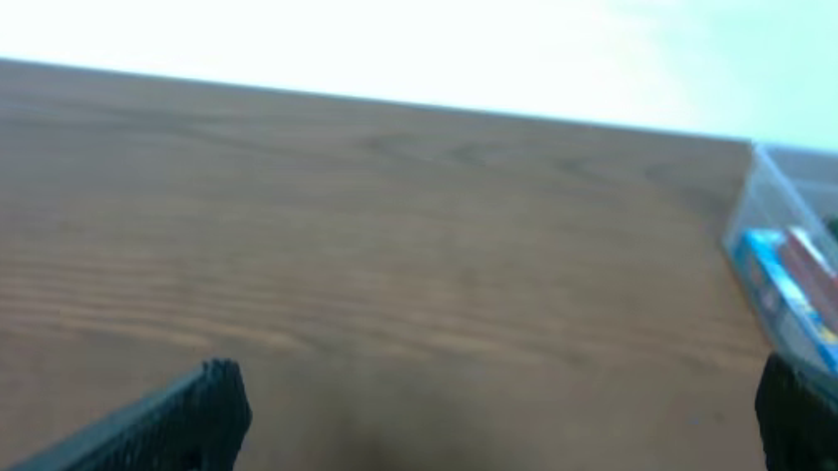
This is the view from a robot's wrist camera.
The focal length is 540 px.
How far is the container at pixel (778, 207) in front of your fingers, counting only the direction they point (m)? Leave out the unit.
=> 0.290
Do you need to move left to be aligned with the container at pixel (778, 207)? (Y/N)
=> N
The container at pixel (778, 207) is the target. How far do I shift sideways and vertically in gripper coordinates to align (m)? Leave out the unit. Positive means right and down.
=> [0.218, 0.117]
